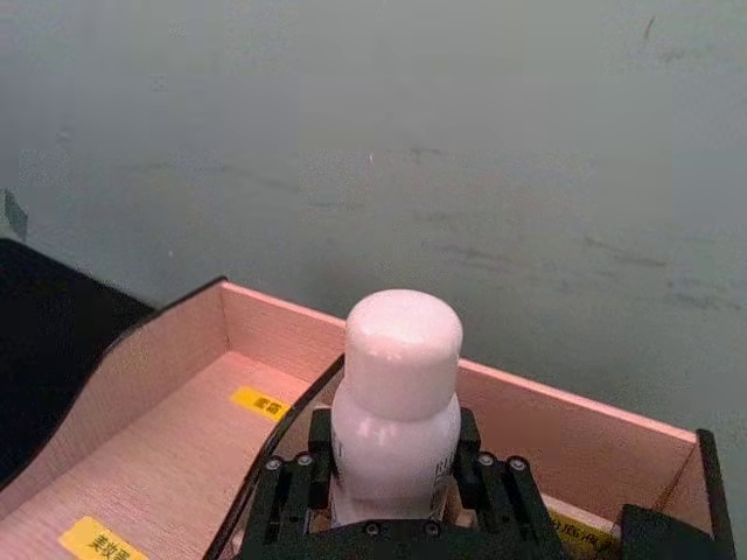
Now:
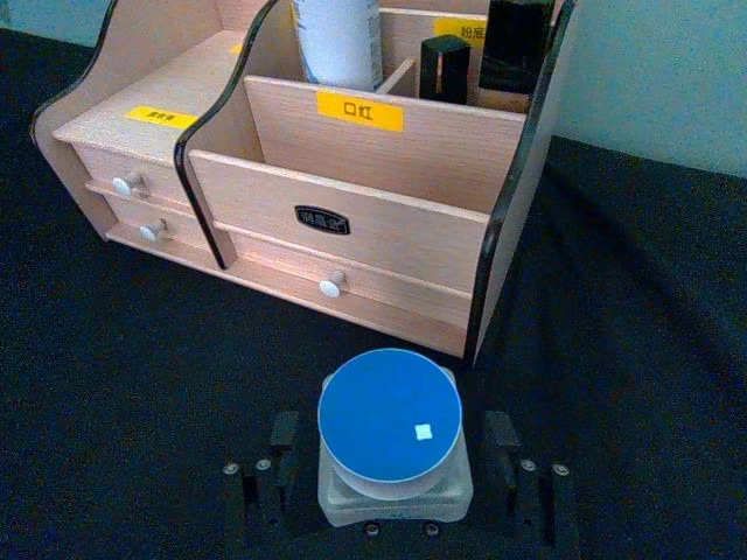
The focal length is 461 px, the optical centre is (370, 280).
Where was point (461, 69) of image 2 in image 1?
out of view
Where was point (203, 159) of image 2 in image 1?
out of view
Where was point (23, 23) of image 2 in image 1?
[39, 241]
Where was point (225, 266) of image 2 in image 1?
out of view
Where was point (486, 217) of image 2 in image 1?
out of view
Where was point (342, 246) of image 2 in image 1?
out of view
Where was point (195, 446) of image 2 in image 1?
out of view
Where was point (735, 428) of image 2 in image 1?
out of view
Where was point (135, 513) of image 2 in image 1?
out of view
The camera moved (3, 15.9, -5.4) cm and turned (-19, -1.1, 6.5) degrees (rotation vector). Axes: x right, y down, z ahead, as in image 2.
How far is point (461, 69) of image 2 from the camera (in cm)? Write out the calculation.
Same point in image 1: out of view, so can't triangulate
Estimated depth ~ 23.1 cm
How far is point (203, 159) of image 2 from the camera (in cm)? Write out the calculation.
Same point in image 1: out of view, so can't triangulate
Estimated depth ~ 23.3 cm
